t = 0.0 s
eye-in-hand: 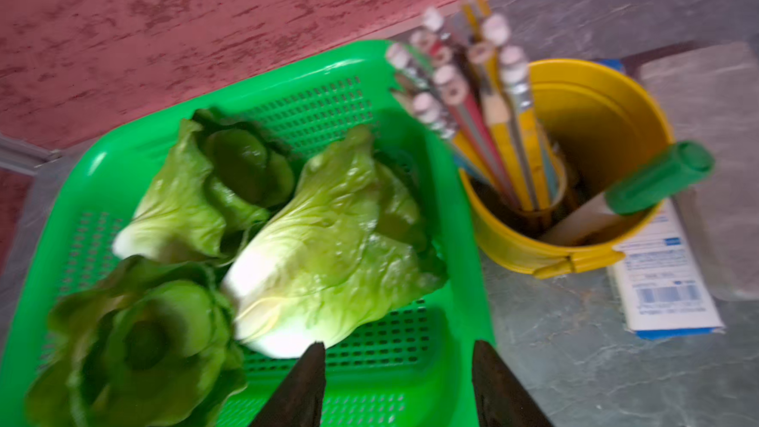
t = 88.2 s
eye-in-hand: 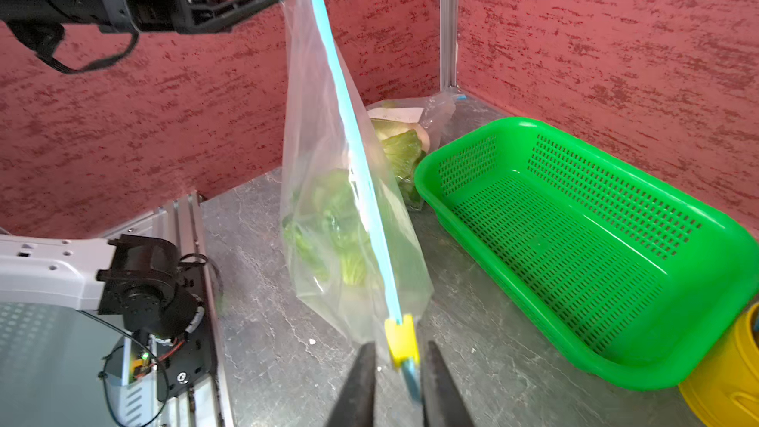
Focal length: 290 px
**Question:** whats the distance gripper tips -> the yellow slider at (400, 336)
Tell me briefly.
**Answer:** 0.008 meters in a straight line.

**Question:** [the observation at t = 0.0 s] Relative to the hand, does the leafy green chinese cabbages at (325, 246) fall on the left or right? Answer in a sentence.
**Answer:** That's left.

